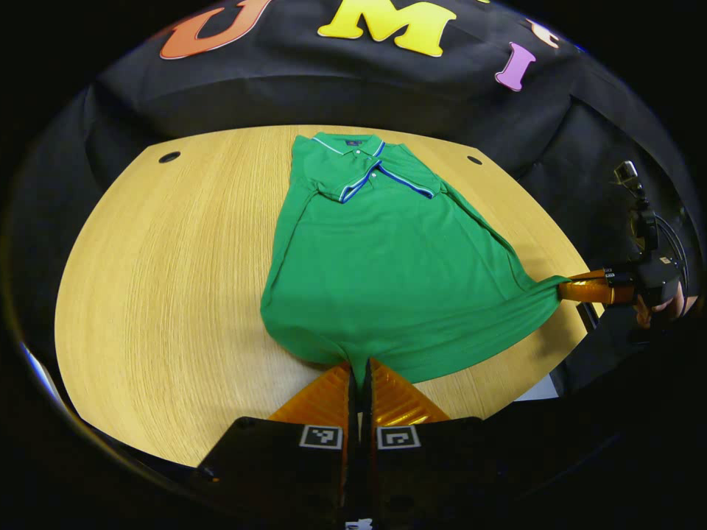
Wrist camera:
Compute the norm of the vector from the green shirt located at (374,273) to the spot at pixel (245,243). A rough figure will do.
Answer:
15 centimeters
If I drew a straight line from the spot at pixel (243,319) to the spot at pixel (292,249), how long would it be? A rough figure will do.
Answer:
roughly 10 centimeters
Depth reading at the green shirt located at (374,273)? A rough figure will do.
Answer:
It's 25 centimeters away.
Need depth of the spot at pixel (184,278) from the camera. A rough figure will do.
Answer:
Approximately 20 centimeters.
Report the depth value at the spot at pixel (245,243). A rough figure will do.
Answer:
The depth is 24 centimeters.
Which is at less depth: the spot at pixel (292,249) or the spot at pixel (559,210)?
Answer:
It looks like the spot at pixel (292,249) is nearer.
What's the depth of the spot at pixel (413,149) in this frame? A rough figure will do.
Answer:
It's 51 centimeters away.
